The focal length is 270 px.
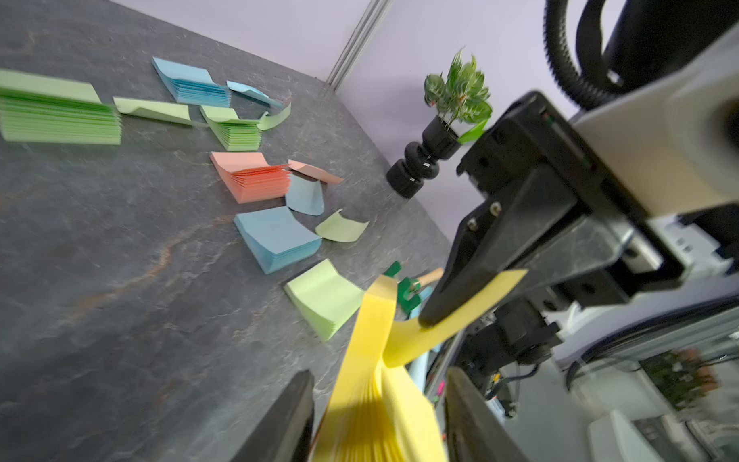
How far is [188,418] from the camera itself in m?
0.202

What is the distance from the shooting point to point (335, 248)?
412mm

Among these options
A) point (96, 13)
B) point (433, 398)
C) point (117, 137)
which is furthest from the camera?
point (96, 13)

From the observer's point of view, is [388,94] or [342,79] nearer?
[388,94]

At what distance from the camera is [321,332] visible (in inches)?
12.04

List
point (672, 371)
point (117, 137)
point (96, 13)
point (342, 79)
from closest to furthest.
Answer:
point (117, 137) → point (96, 13) → point (672, 371) → point (342, 79)

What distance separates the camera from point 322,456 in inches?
3.04

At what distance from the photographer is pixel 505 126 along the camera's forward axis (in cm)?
11.0

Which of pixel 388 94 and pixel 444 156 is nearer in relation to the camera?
pixel 444 156

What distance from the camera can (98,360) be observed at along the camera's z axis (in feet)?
0.625

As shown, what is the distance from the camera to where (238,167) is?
0.368m

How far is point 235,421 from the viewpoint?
0.218m

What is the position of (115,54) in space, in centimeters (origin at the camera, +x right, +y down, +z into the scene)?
(-33.7, -21.9, 36.5)

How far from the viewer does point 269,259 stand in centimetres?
30.4

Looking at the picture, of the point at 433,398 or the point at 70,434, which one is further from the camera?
the point at 433,398

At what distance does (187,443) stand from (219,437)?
2.0cm

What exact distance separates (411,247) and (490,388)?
0.876 feet

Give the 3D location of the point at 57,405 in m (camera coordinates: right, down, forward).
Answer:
(-0.191, 0.100, 0.170)

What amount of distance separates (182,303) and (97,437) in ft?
0.308

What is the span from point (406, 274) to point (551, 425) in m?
0.376

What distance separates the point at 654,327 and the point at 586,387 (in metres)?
0.192

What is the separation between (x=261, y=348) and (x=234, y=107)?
0.383m

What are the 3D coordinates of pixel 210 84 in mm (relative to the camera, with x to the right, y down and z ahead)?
(-242, -208, 417)
